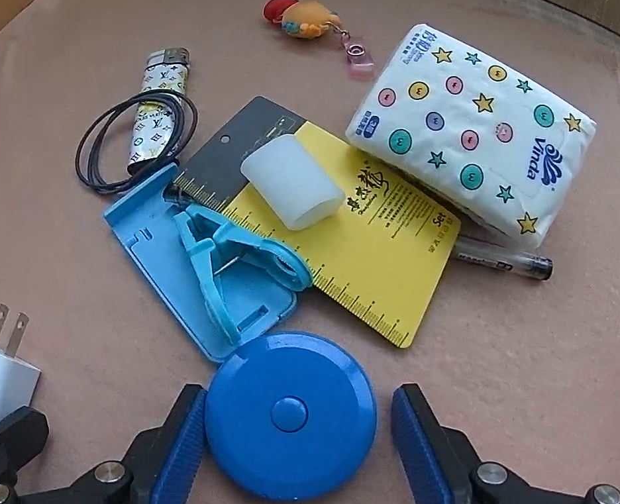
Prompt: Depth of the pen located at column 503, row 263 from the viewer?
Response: 13.5 cm.

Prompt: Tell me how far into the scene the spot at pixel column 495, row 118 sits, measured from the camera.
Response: 11.8 cm.

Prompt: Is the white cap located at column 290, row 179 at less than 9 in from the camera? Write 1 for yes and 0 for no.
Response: 1

